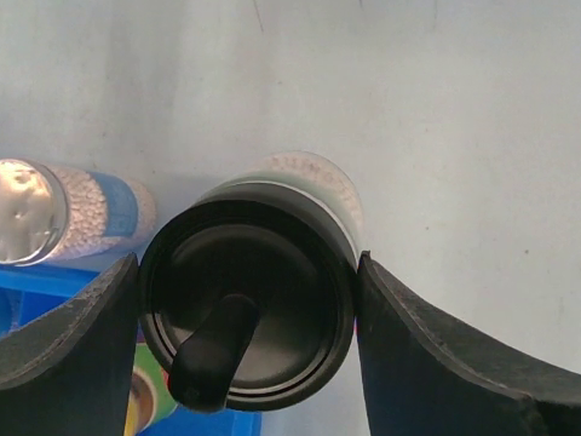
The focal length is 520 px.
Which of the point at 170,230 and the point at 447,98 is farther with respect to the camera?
the point at 447,98

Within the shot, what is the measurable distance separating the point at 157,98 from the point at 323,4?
148 millimetres

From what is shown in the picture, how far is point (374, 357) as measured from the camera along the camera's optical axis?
0.115 m

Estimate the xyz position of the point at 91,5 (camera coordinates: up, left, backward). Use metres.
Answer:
(0.174, 0.164, -0.414)

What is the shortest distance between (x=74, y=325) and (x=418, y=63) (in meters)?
0.353

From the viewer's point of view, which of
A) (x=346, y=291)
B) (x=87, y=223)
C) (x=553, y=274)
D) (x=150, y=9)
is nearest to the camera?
(x=346, y=291)

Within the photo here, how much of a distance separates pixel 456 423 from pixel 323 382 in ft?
0.239

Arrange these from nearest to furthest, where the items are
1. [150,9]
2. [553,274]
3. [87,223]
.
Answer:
[87,223] → [553,274] → [150,9]

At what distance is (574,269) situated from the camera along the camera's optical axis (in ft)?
1.250

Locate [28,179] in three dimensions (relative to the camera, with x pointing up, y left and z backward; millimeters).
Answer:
(20, 137, -263)

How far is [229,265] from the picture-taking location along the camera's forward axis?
5.35 inches

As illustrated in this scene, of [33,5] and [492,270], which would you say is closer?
[492,270]

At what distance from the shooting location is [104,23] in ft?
1.354

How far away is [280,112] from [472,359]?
337 mm

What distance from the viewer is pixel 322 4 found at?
0.397 meters

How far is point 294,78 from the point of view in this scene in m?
0.399

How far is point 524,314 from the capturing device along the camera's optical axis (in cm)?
38.4

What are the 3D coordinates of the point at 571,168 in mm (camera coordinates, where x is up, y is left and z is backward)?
(35, -198, -381)

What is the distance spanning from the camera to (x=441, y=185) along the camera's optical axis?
1.277ft

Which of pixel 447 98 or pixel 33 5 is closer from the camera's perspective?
pixel 447 98

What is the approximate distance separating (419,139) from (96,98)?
0.843 ft

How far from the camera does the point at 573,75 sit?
14.98 inches
